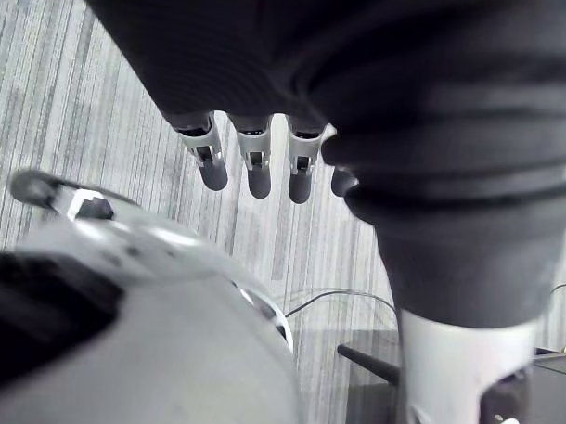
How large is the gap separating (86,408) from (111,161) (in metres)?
0.539

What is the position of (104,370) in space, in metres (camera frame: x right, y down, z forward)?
(-0.081, 0.072, 0.125)

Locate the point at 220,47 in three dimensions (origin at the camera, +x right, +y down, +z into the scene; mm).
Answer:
(-15, -38, 67)

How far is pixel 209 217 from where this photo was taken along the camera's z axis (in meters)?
0.601

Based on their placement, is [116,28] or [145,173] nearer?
[116,28]

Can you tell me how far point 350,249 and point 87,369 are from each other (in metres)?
0.658

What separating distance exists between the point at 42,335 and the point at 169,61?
12.8cm

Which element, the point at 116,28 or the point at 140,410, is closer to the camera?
the point at 116,28

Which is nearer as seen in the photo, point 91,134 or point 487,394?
point 487,394

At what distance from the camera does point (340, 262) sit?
0.712 m

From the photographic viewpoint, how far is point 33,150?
20.40 inches

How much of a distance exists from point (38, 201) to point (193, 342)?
55.6cm

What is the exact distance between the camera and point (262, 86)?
0.250 ft

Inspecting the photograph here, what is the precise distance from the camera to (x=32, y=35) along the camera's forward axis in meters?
0.519

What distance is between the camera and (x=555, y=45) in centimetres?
3.9

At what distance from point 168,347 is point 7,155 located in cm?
60.6

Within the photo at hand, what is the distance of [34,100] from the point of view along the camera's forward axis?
523 millimetres

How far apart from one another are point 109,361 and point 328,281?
61.5cm

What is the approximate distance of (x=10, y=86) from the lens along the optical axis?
51.2 centimetres

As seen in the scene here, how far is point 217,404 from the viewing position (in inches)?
5.47

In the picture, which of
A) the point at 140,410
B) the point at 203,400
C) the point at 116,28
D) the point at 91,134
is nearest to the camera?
the point at 116,28

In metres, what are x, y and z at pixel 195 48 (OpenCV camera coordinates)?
(-0.021, -0.039, 0.068)

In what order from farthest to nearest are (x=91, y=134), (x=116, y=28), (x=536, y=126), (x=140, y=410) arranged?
(x=91, y=134)
(x=140, y=410)
(x=116, y=28)
(x=536, y=126)
